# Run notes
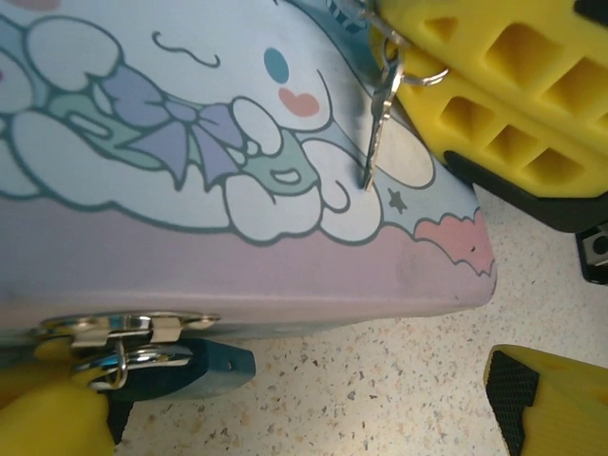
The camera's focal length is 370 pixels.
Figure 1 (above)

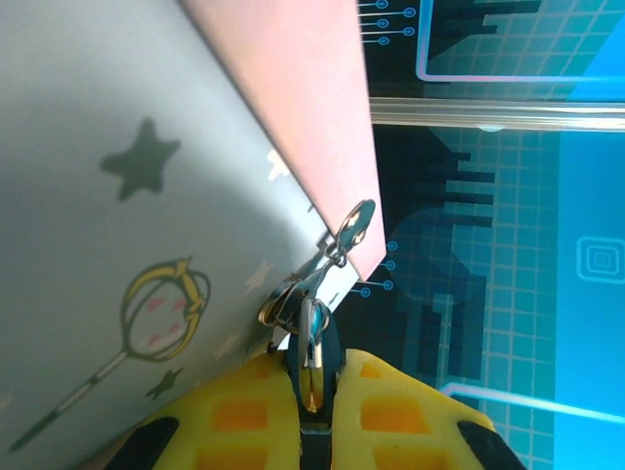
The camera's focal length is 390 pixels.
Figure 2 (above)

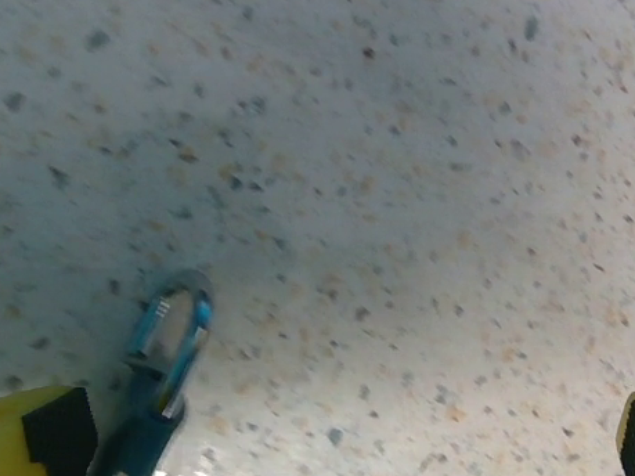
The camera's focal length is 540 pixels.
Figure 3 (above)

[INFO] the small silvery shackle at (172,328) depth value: 11.2cm
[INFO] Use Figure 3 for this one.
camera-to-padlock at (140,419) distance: 11.2cm
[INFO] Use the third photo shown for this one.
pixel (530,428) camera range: 13.6cm
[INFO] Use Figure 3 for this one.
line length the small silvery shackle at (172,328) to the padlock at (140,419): 2.0cm
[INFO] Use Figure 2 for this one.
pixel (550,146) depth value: 71.0cm
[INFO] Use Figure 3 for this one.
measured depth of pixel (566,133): 12.8cm
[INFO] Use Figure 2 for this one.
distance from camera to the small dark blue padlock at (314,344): 7.8cm
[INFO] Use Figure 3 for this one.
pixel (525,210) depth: 12.8cm
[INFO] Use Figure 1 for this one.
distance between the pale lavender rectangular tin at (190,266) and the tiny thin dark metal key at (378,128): 4.8cm
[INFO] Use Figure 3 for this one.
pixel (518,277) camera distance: 13.0cm
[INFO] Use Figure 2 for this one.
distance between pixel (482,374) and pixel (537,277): 19.0cm
